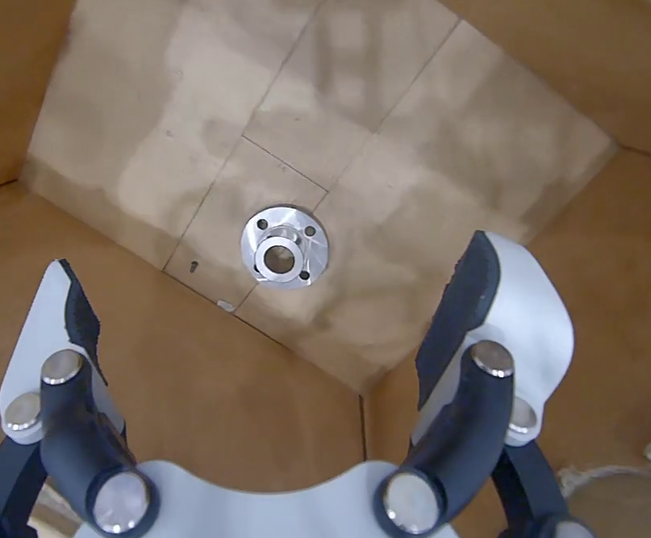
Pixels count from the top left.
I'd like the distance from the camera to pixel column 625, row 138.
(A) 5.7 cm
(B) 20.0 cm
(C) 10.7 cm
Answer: B
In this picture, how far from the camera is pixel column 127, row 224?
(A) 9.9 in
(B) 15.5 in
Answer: A
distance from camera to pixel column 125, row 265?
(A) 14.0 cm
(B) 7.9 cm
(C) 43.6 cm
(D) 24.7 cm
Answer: D
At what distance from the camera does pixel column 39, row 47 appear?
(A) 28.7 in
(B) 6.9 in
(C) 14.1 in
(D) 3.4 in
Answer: B
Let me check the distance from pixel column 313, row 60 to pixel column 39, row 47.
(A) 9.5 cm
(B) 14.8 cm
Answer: B
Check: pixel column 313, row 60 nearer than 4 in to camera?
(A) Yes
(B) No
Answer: B
